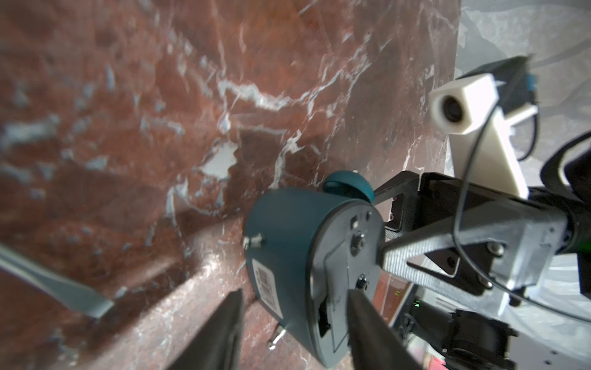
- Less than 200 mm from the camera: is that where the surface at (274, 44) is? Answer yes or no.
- yes
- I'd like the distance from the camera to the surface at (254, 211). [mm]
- It's roughly 121 mm from the lens.
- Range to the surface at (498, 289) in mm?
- Looks like 125 mm.
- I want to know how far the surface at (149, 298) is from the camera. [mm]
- I'd say 92 mm.
